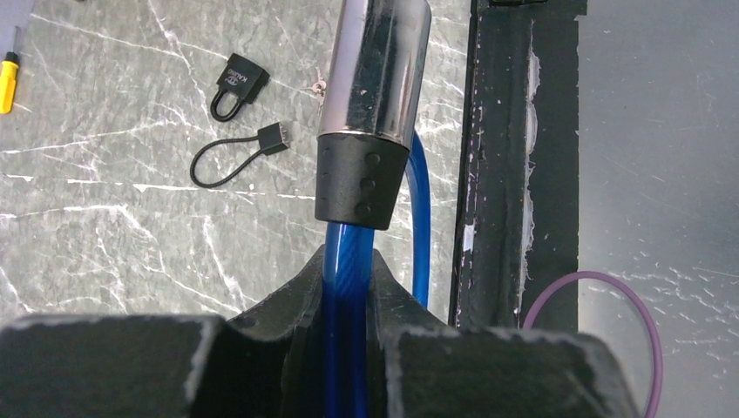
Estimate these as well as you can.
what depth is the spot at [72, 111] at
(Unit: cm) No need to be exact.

~56 cm.

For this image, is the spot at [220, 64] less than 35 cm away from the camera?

No.

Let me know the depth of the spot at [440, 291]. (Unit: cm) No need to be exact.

~41 cm.

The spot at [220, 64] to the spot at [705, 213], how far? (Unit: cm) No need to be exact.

~61 cm.

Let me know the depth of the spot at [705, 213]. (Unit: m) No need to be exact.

~0.38 m.

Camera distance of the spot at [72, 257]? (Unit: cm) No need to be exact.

~51 cm.

